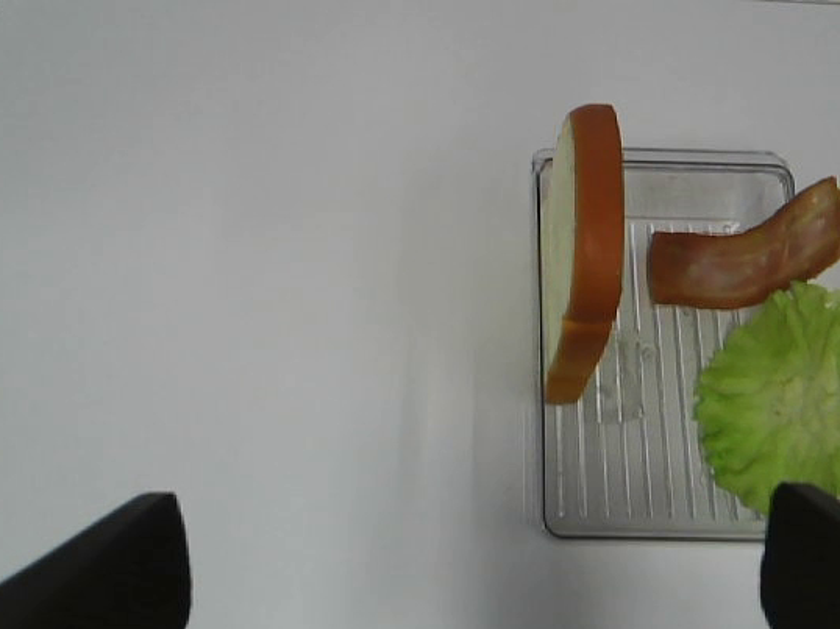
* **the lettuce @ (792, 409) depth from viewpoint:** 38 centimetres
* **the lettuce @ (792, 409) L/R of the gripper:** right
* **TCP approach offset of the tray @ (622, 459):** 25 centimetres
* **TCP lateral offset to the tray @ (622, 459):** right: 8 centimetres
